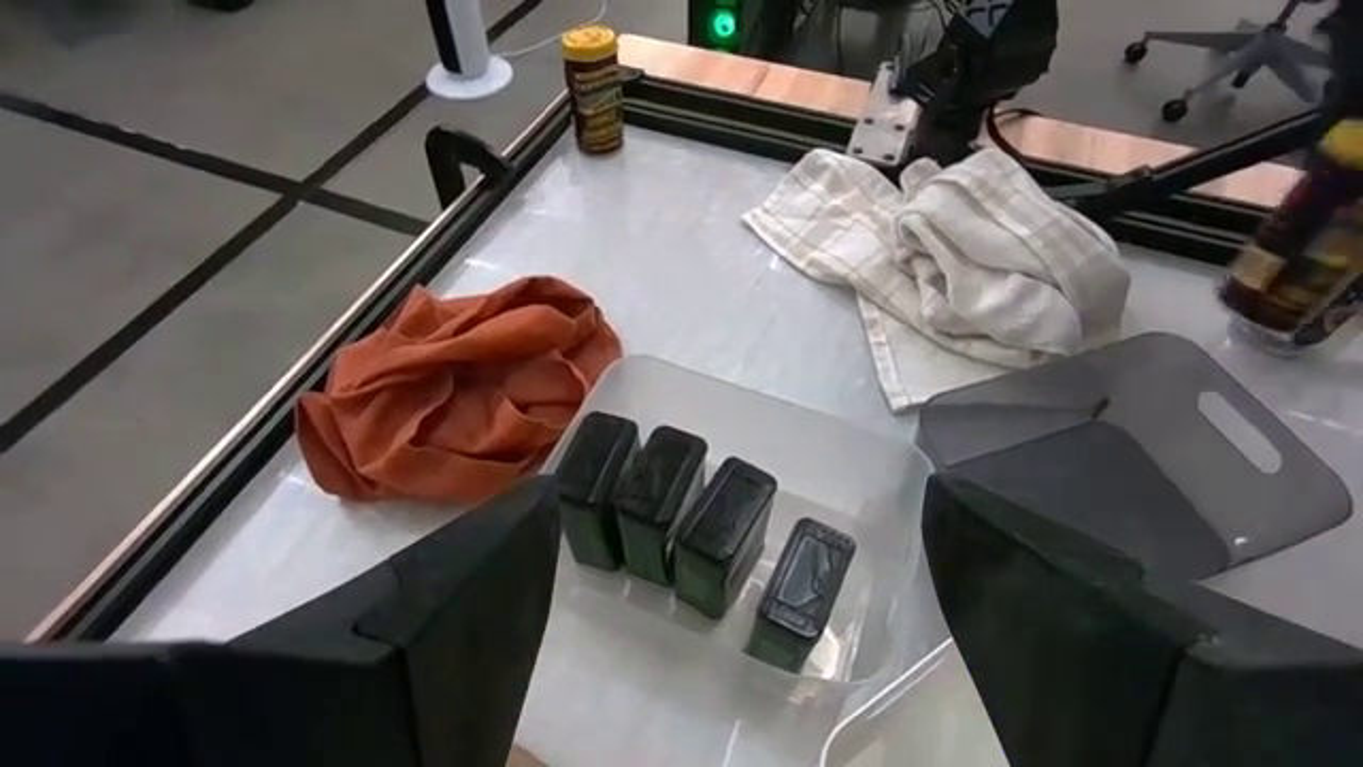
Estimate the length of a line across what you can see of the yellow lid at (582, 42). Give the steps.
Real span ≈ 4.7 cm
Edges: (563, 42), (616, 42)
Apparent span = 616 − 563 = 53 px
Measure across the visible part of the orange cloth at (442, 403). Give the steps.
Real span ≈ 21.0 cm
Edges: (333, 493), (579, 292)
Apparent span = √((579 − 333)² + (493 − 292)²) = 318 px
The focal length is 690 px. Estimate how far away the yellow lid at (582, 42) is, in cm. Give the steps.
Depth = focal length × real span / apparent span = 690 × 4.7 / 53 = 61.2 cm
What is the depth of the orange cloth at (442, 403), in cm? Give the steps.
Depth = focal length × real span / apparent span = 690 × 21.0 / 318 = 45.6 cm
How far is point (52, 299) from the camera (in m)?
1.802
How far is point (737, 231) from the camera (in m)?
0.614
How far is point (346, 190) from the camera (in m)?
2.076
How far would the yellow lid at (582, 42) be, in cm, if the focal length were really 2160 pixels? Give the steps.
Depth = focal length × real span / apparent span = 2160 × 4.7 / 53 = 191.5 cm
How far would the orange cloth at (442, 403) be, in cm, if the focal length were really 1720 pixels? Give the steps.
Depth = focal length × real span / apparent span = 1720 × 21.0 / 318 = 113.6 cm
